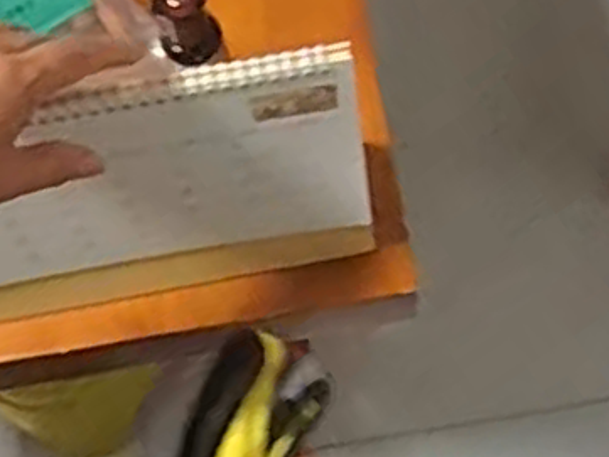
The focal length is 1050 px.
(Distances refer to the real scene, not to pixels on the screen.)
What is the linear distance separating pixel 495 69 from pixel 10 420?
0.883 metres

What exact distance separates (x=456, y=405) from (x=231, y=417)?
33.69 inches

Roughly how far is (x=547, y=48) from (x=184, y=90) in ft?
3.827

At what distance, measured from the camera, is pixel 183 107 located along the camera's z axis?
551 mm

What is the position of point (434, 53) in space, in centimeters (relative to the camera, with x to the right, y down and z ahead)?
(20.8, -28.0, 168.3)

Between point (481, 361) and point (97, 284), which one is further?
point (481, 361)

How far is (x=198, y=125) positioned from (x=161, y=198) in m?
0.072

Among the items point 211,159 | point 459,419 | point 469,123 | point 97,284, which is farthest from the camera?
point 469,123

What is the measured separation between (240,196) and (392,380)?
866 mm

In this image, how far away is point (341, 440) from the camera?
138.0cm

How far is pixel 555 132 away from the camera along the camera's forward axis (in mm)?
1583

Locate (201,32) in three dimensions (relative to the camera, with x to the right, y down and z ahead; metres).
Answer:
(-0.065, -0.123, 0.675)

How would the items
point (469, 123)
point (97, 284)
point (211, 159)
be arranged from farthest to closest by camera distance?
1. point (469, 123)
2. point (97, 284)
3. point (211, 159)

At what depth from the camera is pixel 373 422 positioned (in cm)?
139.1

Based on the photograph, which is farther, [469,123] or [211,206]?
[469,123]

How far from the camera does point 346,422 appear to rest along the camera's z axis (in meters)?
1.389

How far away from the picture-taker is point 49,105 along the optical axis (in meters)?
0.541

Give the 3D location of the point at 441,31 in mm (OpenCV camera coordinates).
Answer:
(218, -314, 1683)

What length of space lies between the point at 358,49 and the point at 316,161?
16.3 centimetres

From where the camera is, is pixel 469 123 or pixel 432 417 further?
pixel 469 123

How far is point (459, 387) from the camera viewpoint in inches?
55.66

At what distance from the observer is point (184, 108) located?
21.75 inches

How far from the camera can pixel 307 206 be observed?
0.639m
